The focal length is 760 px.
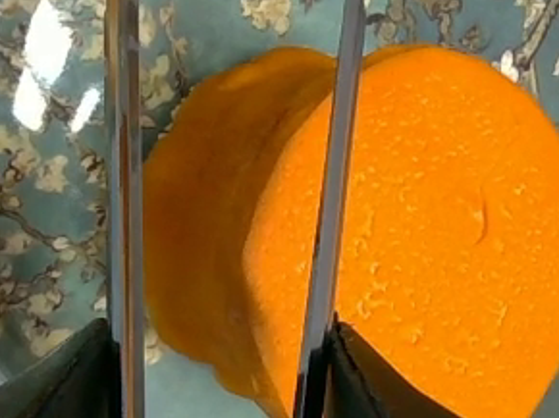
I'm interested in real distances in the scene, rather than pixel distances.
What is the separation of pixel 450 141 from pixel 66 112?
112mm

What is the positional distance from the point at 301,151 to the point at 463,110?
0.048 m

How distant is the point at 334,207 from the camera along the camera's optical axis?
0.549 feet

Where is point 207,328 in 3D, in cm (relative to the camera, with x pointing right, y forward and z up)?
(-1.9, 19.6, -3.1)

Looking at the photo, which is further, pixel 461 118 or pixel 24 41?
pixel 24 41

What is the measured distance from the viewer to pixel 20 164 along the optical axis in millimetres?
223

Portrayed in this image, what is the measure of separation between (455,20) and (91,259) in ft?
0.525

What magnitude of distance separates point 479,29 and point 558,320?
0.125 meters

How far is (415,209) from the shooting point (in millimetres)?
189

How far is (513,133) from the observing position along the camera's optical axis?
20.3 centimetres

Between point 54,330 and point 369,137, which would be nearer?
point 369,137

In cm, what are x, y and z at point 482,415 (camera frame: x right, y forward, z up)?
(5.6, 20.8, -5.7)

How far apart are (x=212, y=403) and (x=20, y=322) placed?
7.7cm

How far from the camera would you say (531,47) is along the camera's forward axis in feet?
1.014

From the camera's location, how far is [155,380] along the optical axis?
0.258 metres

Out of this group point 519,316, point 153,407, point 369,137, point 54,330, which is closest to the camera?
point 369,137

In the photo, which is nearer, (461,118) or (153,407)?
(461,118)

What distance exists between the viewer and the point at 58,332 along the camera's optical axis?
23.8 centimetres

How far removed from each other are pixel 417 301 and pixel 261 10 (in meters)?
0.112

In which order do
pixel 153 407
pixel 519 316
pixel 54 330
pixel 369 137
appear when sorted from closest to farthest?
pixel 369 137 < pixel 519 316 < pixel 54 330 < pixel 153 407

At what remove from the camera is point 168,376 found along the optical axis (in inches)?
10.25

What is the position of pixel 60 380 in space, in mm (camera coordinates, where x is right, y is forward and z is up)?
(-31, 106, -25)

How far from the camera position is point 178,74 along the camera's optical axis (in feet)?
0.787
